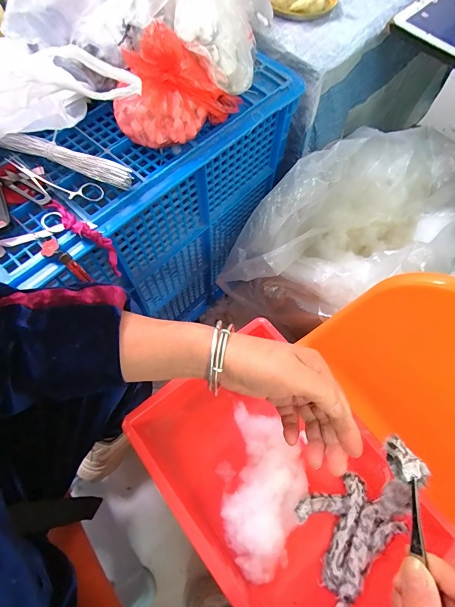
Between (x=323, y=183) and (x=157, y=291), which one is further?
(x=157, y=291)

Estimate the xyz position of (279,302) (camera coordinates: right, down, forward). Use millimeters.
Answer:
(102, -2, 635)

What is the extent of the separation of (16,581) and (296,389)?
299 millimetres

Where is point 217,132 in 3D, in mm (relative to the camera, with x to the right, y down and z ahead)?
(-15, -251, 477)

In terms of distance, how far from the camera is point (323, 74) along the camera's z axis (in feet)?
1.799

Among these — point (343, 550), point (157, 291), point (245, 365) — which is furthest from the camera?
point (157, 291)

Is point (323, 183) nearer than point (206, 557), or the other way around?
point (206, 557)

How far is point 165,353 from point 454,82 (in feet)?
4.588

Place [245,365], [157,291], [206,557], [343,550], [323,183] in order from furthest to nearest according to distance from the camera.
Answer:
[157,291], [323,183], [343,550], [206,557], [245,365]

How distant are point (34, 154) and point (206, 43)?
27.3 cm

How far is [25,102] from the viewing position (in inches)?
13.69

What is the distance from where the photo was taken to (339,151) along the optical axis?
1.852 ft

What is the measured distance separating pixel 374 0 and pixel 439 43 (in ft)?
0.659

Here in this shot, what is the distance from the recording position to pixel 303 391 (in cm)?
25.1

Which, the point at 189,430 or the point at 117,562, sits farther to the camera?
the point at 117,562

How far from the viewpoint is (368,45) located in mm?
584

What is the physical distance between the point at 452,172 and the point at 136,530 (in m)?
1.032

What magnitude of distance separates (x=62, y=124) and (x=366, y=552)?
0.694m

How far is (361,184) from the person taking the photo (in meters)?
0.646

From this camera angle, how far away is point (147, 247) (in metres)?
0.517

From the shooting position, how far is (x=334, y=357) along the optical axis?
1.621 ft

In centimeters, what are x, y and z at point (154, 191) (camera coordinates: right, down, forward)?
(-9.8, -15.1, 43.8)

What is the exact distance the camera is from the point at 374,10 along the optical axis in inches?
23.85
